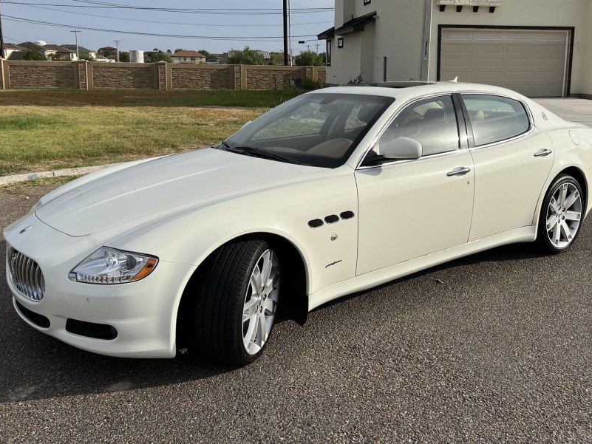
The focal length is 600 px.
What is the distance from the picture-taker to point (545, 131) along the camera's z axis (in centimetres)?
510

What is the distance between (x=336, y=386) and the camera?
10.5ft

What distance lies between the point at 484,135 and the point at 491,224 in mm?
695

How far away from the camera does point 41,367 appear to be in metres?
3.35

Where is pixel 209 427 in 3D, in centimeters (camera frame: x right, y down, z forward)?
(-41, 97, 283)

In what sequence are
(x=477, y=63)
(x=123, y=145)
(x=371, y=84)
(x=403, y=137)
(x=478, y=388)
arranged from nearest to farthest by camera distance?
(x=478, y=388)
(x=403, y=137)
(x=371, y=84)
(x=123, y=145)
(x=477, y=63)

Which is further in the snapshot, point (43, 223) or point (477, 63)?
point (477, 63)

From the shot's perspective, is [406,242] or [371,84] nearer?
[406,242]

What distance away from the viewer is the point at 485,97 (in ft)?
15.9

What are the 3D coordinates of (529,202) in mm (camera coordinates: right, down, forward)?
(1919, -158, 4872)

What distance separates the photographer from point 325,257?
360cm

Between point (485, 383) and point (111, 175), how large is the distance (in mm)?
2913

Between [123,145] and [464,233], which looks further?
[123,145]

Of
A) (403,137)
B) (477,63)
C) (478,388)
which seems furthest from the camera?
(477,63)

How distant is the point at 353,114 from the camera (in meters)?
4.40

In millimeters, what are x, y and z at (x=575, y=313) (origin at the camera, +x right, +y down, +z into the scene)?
(1937, 635, 4106)

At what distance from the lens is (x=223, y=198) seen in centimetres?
339

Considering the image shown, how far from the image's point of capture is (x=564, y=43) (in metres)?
23.3

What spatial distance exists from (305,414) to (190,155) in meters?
2.36

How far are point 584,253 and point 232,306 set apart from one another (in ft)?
12.2

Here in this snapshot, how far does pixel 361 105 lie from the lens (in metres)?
4.43

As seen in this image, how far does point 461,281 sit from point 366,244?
129 cm

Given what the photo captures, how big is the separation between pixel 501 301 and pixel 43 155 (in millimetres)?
8685
